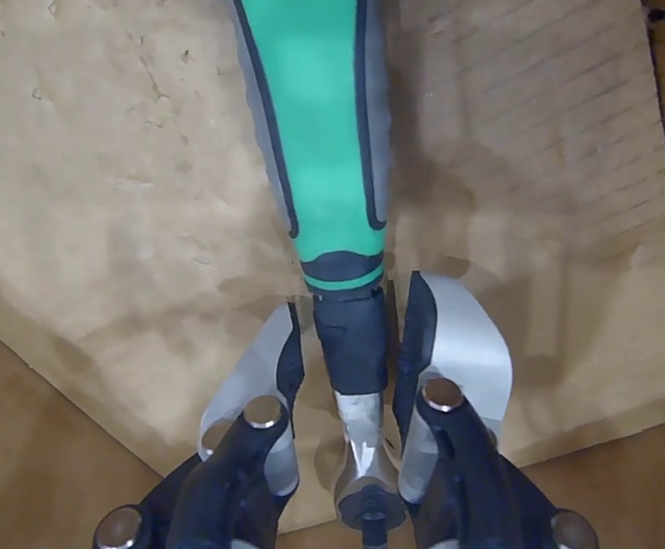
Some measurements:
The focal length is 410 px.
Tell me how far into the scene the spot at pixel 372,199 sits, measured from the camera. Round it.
9 cm
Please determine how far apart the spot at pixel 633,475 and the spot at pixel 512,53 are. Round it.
16 cm
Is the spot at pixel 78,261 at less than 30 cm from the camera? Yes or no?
yes
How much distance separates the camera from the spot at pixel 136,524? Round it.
7 cm
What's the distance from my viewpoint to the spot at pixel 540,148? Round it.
10 cm
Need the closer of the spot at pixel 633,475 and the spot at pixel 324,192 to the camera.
the spot at pixel 324,192
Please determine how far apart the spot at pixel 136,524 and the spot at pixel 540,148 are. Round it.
12 cm
